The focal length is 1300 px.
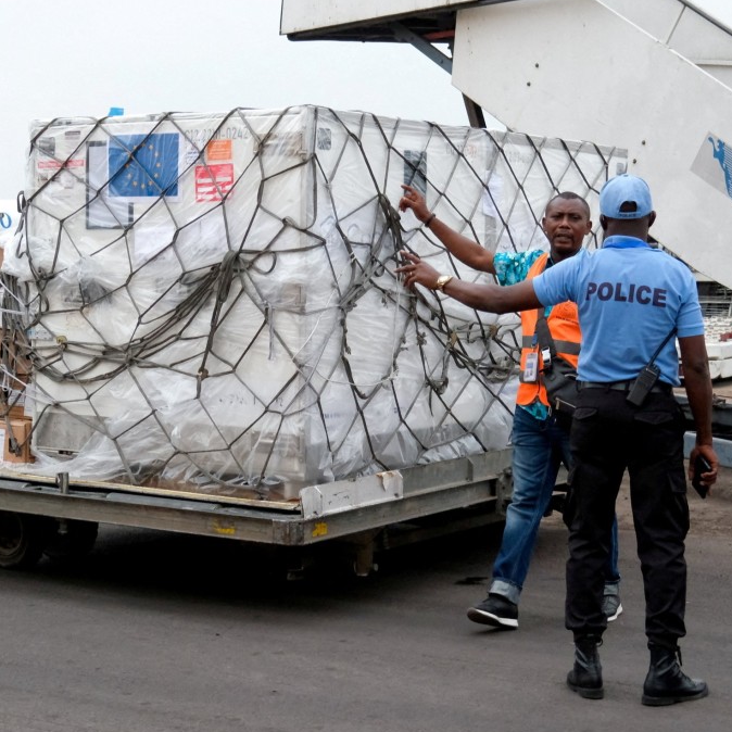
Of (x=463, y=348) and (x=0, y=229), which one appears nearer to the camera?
(x=463, y=348)

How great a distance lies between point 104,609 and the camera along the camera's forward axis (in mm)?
6489

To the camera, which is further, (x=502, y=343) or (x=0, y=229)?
(x=0, y=229)

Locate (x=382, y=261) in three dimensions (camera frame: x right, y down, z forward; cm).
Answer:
(8, -52, 643)

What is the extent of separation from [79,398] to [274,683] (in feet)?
7.56

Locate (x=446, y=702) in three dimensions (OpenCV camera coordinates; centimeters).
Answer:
(31, 129, 497)

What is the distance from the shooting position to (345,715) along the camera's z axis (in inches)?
191

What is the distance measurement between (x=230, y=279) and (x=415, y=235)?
3.34 feet

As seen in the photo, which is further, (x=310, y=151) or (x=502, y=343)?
(x=502, y=343)

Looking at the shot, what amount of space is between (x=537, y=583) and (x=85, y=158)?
3300 mm

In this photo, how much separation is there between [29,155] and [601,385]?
11.9 ft

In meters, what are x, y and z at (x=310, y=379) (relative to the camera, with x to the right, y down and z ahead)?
(-0.26, 0.06, 6.08)

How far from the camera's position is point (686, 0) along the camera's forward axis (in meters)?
10.1

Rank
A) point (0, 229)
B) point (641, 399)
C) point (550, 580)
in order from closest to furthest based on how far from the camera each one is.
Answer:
point (641, 399) → point (550, 580) → point (0, 229)

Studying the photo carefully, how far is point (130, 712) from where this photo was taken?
489 cm

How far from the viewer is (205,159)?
6341 mm

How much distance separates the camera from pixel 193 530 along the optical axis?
6198mm

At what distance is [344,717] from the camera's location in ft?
15.8

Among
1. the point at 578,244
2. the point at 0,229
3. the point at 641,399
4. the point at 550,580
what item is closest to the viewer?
the point at 641,399

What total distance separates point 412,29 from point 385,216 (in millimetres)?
6592

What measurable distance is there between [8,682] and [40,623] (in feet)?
3.02

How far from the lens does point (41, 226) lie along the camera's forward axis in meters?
6.98

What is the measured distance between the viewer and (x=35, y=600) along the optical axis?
672 cm
